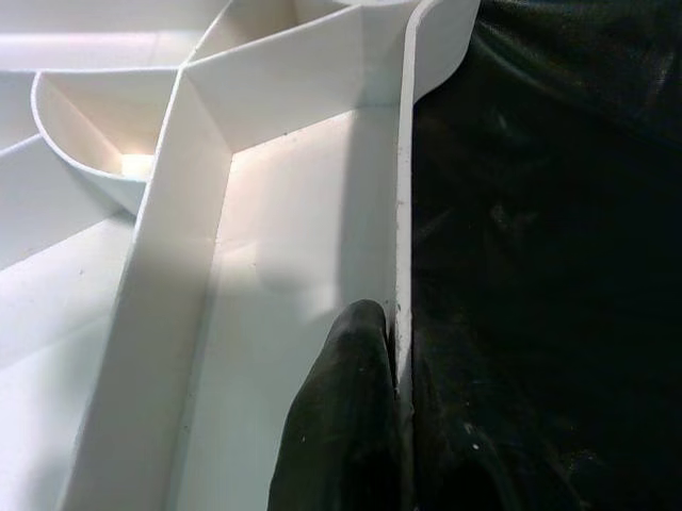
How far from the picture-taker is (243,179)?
132 millimetres

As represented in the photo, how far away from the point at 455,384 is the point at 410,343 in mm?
10

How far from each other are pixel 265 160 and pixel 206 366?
64 mm

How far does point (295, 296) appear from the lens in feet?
0.356

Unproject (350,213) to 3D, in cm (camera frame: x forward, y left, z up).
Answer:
(11.5, -0.1, 1.1)

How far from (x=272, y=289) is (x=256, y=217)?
0.024 meters

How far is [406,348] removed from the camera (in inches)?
2.36

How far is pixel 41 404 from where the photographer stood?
0.359 feet

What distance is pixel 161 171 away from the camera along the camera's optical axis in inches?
3.92

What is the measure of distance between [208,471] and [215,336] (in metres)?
0.030

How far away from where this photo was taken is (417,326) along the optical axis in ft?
0.194

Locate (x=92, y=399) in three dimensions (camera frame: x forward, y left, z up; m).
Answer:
(0.068, 0.041, -0.023)

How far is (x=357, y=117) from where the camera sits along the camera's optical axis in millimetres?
128

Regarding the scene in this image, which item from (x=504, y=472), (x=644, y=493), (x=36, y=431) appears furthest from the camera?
(x=36, y=431)

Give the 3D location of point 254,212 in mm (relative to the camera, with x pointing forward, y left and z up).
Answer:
(124, 26, 13)

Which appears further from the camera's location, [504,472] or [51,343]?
[51,343]

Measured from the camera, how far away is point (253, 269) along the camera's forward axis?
0.115 m

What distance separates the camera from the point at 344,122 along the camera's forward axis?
13.0 cm

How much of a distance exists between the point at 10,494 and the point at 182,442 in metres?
0.045

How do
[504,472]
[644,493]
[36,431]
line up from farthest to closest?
[36,431]
[644,493]
[504,472]

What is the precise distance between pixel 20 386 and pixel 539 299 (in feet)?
0.433

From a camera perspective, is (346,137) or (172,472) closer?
(172,472)
